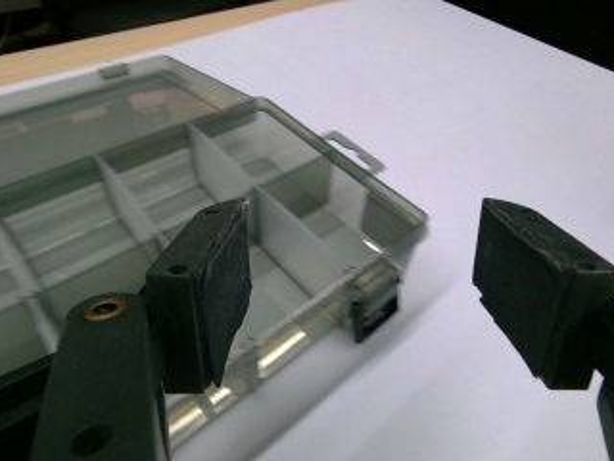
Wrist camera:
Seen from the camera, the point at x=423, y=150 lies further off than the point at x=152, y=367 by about 224 millimetres.
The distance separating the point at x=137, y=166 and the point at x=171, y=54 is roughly 182 millimetres.
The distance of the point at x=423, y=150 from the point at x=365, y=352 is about 162 millimetres.
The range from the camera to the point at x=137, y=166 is 225 millimetres.
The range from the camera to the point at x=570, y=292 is 69 millimetres.
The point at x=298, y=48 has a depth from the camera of 383 millimetres.
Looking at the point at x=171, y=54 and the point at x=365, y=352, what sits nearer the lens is the point at x=365, y=352.
